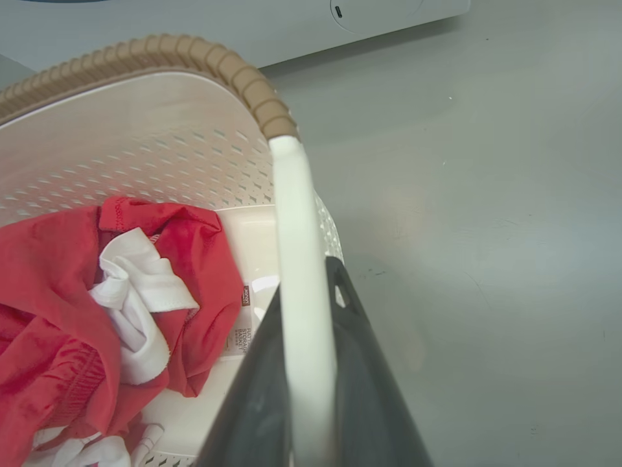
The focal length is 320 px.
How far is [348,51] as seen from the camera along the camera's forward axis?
0.331 meters

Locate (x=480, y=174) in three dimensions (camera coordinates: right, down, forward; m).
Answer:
(0.144, -0.050, 0.271)

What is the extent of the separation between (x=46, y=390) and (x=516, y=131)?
14.69 inches

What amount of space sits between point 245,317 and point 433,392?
0.556ft

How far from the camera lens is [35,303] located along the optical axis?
178 millimetres

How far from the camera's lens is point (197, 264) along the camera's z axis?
9.99 inches

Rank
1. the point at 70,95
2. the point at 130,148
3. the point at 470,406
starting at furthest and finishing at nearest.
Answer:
the point at 470,406 → the point at 130,148 → the point at 70,95

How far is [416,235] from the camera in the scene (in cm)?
28.1

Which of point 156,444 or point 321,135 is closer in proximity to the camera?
point 156,444

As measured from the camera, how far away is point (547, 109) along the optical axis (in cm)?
26.0

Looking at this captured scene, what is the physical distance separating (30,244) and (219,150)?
12.6 centimetres

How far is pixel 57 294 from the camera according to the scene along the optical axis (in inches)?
7.53

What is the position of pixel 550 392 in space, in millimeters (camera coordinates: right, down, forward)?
(184, 122, 226)

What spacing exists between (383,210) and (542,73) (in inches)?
6.81

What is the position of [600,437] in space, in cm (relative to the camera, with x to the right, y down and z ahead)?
(21.6, 15.1, 20.9)

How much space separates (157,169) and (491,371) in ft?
0.950

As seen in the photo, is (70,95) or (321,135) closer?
(70,95)

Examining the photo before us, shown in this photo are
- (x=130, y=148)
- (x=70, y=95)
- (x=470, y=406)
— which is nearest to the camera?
(x=70, y=95)

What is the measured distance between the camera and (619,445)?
20.5cm

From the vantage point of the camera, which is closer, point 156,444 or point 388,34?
point 156,444

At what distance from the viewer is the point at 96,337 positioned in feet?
0.610

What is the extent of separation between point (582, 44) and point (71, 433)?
0.479 m

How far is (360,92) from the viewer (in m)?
0.320
